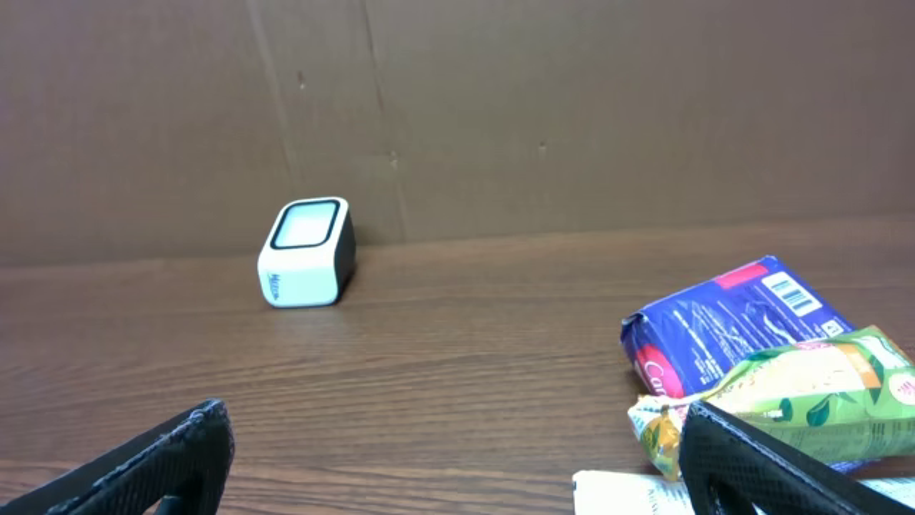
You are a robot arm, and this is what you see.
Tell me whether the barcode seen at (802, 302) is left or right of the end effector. right
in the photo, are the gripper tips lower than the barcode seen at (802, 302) yes
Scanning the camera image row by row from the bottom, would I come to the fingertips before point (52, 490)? no
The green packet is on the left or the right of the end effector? right
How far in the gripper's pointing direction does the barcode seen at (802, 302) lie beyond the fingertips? about 0.187 metres
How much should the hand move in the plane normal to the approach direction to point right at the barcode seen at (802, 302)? right: 0.224 metres; down: 0.080 metres
